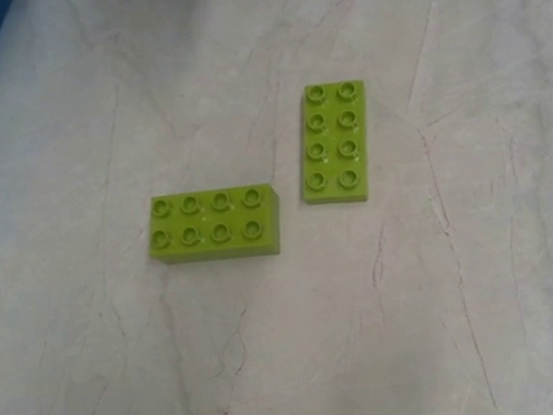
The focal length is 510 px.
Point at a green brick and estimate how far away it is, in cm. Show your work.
Pixel: (335, 175)
Edges: (302, 143), (364, 141)
Apparent size = sqrt((364 - 302)**2 + (143 - 141)**2) = 62 px
Real size ~ 3.1 cm
Depth = focal length * real size / apparent size = 510 * 3.1 / 62 = 25.5 cm
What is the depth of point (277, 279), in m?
0.258
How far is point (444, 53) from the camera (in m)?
0.267
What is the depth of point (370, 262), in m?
0.250
